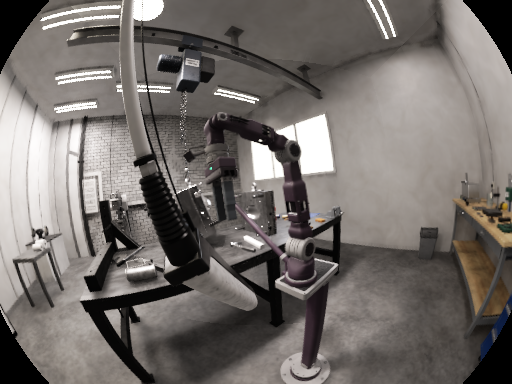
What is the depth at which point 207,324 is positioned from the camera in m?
1.320

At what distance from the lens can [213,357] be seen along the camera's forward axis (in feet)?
2.924

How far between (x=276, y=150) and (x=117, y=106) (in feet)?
15.379

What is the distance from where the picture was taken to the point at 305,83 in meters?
2.750

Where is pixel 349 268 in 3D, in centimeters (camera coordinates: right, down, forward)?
(139.1, 113.8, 208.6)

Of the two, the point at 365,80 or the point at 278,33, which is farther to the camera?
the point at 365,80

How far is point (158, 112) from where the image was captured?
390.1 centimetres

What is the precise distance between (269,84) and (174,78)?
7.050ft

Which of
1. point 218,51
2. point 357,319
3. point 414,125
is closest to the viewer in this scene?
point 357,319

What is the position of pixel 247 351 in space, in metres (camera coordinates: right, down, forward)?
(-0.071, 1.331, 0.973)

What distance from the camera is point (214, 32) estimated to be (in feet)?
5.497

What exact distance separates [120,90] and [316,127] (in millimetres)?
4270

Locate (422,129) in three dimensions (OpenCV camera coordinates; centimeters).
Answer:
(268.6, -100.8, 165.7)

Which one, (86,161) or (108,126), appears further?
(108,126)

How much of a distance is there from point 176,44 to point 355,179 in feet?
11.483

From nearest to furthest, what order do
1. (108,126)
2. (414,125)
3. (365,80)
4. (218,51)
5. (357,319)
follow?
1. (357,319)
2. (218,51)
3. (414,125)
4. (365,80)
5. (108,126)

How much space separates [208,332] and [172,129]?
4.883 metres

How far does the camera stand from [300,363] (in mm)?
719

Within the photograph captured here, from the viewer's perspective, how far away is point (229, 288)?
0.296 metres

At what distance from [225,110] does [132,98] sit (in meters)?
5.178

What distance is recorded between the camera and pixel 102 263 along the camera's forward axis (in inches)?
28.42

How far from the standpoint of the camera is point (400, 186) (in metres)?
2.131
